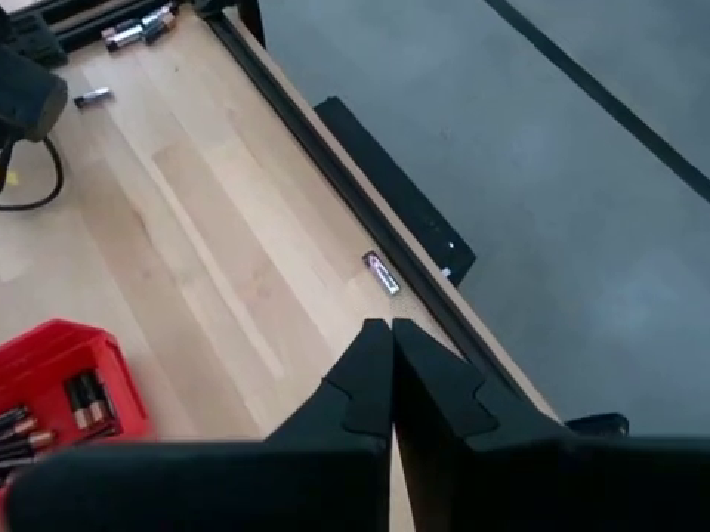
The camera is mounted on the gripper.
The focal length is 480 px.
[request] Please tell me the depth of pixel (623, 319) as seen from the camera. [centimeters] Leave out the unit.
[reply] 140.7
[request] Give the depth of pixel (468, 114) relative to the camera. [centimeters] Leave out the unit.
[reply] 166.2
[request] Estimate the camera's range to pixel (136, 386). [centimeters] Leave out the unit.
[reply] 43.8
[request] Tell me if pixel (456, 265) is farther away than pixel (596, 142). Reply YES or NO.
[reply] NO.
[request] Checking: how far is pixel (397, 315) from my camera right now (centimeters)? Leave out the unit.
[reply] 47.6
